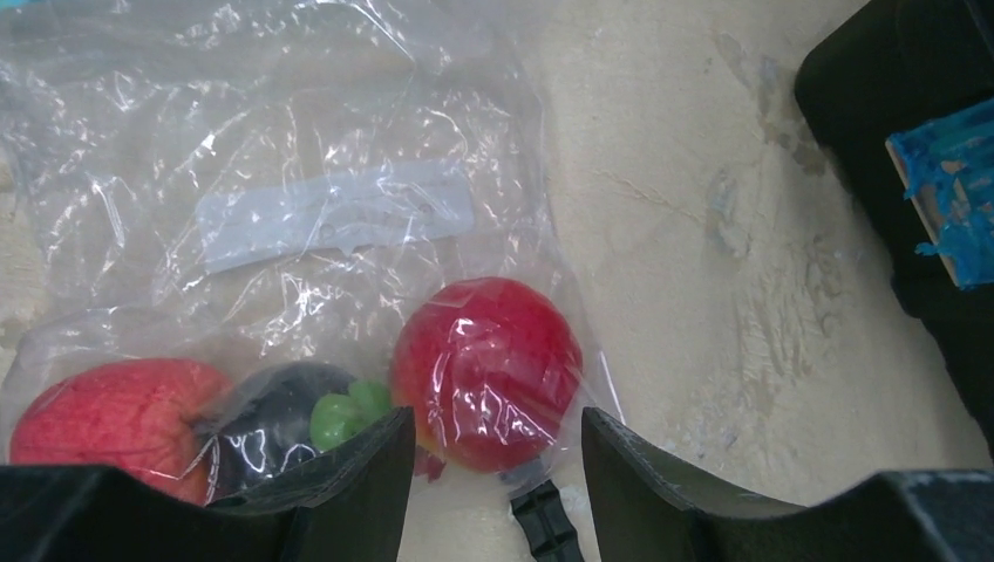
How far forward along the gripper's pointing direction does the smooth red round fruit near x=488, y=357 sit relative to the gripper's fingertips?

1.1 in

